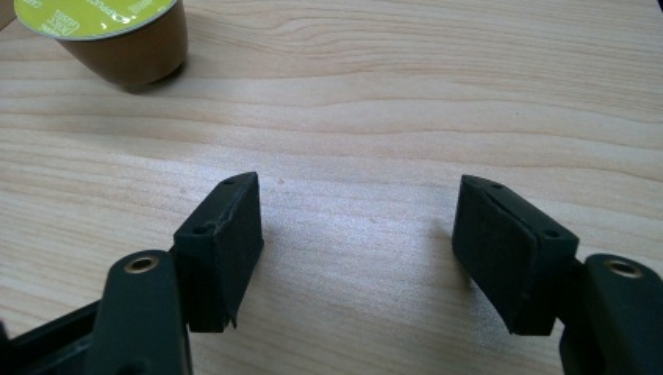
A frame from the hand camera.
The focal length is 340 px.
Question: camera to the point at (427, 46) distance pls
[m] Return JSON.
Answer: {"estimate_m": 0.152}

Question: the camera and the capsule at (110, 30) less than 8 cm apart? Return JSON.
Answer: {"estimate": false}

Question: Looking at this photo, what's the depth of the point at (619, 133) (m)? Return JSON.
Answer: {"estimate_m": 0.129}

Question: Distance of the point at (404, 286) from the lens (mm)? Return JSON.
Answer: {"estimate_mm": 101}

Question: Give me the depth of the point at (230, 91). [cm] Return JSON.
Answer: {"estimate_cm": 13.7}

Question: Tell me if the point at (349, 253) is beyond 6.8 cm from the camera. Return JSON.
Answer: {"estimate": true}

